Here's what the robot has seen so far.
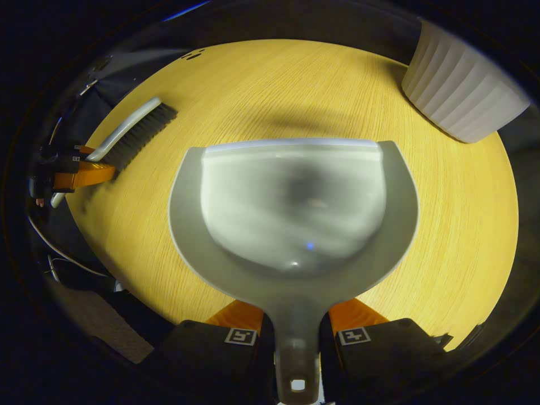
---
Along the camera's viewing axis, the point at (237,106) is 9.4 in out.
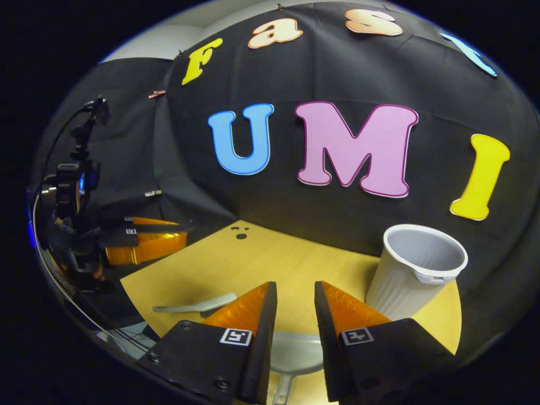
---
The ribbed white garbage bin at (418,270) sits 8.2 in from the camera.
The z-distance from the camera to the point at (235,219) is 39.3 in.
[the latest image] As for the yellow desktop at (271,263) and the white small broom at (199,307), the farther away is the yellow desktop.
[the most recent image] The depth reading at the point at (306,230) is 28.6 in.
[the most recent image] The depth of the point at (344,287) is 18.9 in.
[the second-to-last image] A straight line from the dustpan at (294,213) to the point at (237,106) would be 8.4 in long.
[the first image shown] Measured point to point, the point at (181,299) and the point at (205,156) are 7.5 in apart.
